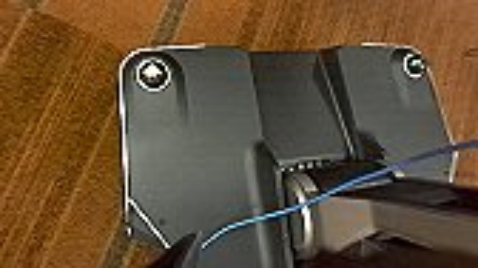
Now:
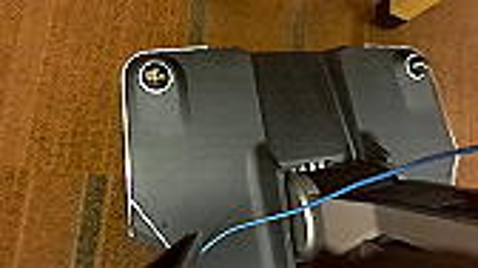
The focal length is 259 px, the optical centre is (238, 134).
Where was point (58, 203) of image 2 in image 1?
[70, 253]
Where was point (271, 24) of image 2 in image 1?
[242, 24]
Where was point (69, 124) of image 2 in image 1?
[61, 172]
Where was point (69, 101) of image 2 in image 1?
[55, 150]
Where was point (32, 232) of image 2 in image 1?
out of view
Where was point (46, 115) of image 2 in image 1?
[36, 169]
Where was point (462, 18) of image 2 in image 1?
out of view
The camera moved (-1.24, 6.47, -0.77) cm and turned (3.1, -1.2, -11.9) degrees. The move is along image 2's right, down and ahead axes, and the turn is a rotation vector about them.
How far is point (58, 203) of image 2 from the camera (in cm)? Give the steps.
Same point in image 1: (70, 253)
Lens distortion: small
Corrected for the turn = (70, 253) rotated by (-3.1, 1.2, 11.9) degrees = (51, 231)
Disparity in y = 231 - 203 = 28 px
Pixels from centre = 231 - 134 = 97 px
Depth = (focal length · move down - pixels from centre · move ahead) / disparity = (259 · 6.47 - 97 · (-0.77)) / 28 = (1675.73 - (-74.69)) / 28 = 1750.42 / 28 = 62.5 cm
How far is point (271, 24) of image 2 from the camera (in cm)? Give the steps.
Same point in image 1: (242, 24)
Lens distortion: small
Corrected for the turn = (242, 24) rotated by (-3.1, 1.2, 11.9) degrees = (268, 44)
Disparity in y = 44 - 24 = 20 px
Pixels from centre = 44 - 134 = -90 px
Depth = (focal length · move down - pixels from centre · move ahead) / disparity = (259 · 6.47 - (-90) · (-0.77)) / 20 = (1675.73 - 69.3) / 20 = 1606.43 / 20 = 80.3 cm
